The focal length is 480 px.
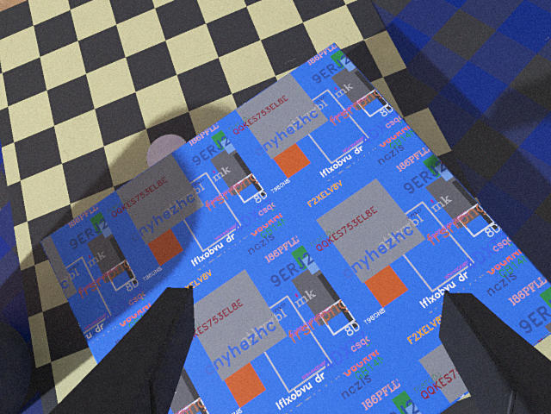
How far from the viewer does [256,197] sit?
22.1 cm

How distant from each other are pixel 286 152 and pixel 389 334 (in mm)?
92

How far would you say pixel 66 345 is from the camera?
0.244 metres

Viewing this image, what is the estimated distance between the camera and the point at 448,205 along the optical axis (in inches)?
8.06

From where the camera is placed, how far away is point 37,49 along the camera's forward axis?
0.308 metres

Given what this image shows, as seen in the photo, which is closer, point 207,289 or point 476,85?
point 207,289

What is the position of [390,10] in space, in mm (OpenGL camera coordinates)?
(65, 110, -272)

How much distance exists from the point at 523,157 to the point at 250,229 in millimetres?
136

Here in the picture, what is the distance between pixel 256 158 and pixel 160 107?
8.4 centimetres

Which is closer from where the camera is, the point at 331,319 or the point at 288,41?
the point at 331,319

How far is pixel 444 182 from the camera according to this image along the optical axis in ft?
0.683

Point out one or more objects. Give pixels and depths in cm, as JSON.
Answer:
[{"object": "box", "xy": [300, 255], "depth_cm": 20.9}, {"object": "coin", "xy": [163, 147], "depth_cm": 26.7}]

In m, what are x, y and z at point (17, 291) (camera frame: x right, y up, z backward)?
(-0.138, -0.045, -0.259)

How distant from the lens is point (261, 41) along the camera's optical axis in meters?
0.280

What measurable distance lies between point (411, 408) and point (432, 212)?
0.078 metres

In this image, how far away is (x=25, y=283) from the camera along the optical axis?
0.259 meters

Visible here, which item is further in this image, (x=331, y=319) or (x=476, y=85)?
(x=476, y=85)

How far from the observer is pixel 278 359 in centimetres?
19.8
